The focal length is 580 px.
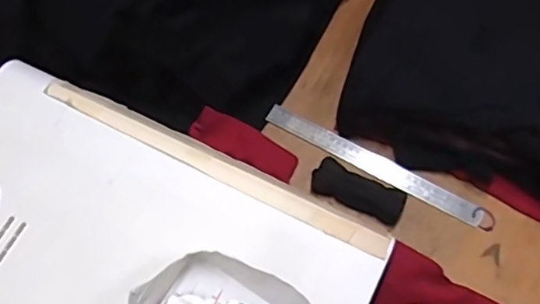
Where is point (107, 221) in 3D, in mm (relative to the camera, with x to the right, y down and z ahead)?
(-174, 74, 632)

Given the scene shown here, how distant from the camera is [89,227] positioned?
2.070 ft

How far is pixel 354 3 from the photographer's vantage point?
2.995 ft

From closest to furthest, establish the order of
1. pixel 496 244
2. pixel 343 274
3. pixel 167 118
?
pixel 343 274
pixel 496 244
pixel 167 118

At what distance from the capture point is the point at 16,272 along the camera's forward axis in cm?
61.6

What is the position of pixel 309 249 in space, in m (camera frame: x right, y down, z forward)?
(0.041, 0.100, 0.596)

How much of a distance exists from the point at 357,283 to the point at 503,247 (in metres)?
0.274

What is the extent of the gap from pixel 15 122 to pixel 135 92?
0.174m

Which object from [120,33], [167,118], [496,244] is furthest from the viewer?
[167,118]

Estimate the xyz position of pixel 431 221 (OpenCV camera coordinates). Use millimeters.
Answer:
(216, 92, 764)

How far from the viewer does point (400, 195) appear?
77.6 cm

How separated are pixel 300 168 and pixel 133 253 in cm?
27.8

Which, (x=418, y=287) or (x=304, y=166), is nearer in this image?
(x=418, y=287)

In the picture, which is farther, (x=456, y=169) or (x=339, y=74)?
(x=339, y=74)

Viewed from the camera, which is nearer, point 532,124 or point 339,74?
point 532,124

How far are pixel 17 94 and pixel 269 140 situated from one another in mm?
322

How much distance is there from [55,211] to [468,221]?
1.681 ft

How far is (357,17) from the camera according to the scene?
0.910 metres

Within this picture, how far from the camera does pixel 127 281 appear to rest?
0.610 m

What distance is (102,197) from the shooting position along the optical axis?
2.096 ft

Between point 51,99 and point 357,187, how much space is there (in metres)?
0.399

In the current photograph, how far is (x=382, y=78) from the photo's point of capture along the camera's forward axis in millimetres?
812

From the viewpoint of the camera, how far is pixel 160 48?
69.6 centimetres
